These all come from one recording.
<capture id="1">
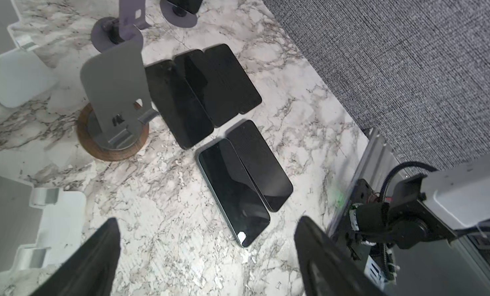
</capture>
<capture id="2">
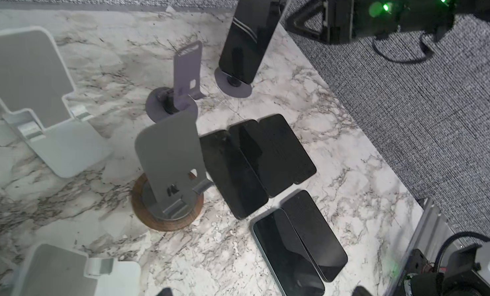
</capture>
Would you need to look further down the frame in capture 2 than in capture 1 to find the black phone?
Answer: Yes
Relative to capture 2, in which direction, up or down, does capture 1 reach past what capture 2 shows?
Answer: Down
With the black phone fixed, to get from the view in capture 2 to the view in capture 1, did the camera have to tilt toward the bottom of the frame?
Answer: Yes
